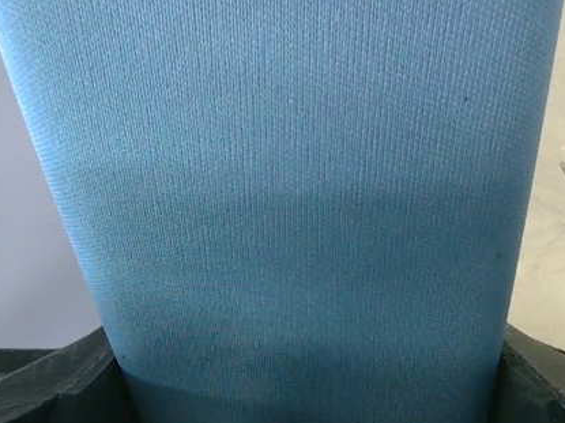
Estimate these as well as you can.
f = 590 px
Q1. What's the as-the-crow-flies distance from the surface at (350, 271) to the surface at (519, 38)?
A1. about 3.9 centimetres

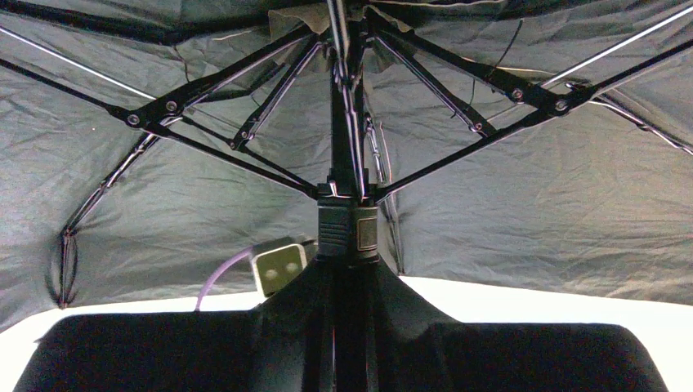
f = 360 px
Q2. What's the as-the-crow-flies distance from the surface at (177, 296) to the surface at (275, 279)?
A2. about 17.4 centimetres

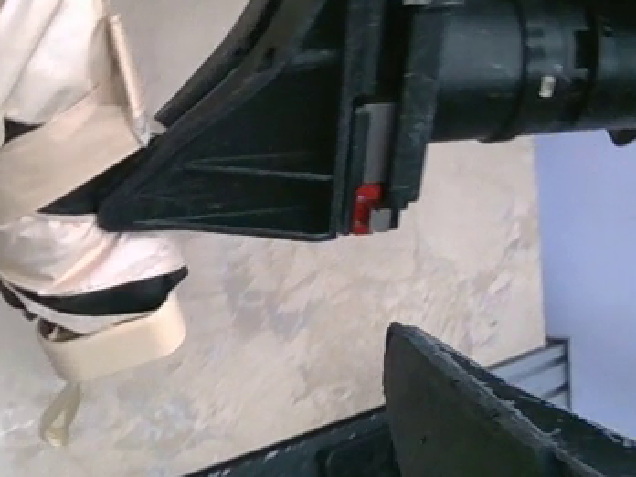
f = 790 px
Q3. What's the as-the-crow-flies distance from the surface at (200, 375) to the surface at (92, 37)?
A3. about 31.7 centimetres

